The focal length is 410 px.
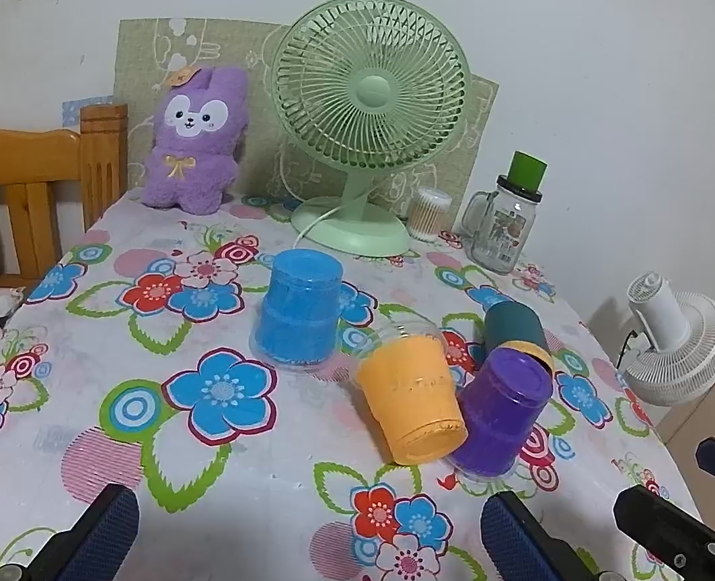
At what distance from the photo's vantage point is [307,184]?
672 mm

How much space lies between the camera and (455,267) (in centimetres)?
60.0

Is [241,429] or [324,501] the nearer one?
[324,501]

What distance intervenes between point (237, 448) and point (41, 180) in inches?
23.70

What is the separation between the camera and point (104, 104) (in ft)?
1.67

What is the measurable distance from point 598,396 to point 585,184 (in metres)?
0.49

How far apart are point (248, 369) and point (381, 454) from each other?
12.4 centimetres

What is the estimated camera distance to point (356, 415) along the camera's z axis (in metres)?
0.30

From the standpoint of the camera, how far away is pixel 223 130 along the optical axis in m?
0.53

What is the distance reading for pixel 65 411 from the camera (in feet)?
0.75

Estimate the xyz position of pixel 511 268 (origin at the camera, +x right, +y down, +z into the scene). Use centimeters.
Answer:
(24.5, -4.1, 62.8)

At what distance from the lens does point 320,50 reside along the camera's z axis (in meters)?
0.39

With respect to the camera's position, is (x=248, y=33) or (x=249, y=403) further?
(x=248, y=33)

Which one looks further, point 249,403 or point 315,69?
point 315,69

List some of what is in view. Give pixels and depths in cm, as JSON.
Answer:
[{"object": "purple cup", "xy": [501, 409], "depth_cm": 25.6}, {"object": "purple plush toy", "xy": [195, 142], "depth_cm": 50.9}, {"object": "orange cup", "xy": [411, 396], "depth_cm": 26.0}, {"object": "blue cup", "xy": [300, 308], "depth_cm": 30.5}, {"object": "green desk fan", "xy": [366, 122], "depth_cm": 42.6}]

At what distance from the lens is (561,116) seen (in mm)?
650

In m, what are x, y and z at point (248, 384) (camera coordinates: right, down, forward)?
(-0.083, 0.071, 0.302)

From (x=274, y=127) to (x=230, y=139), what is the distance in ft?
0.33
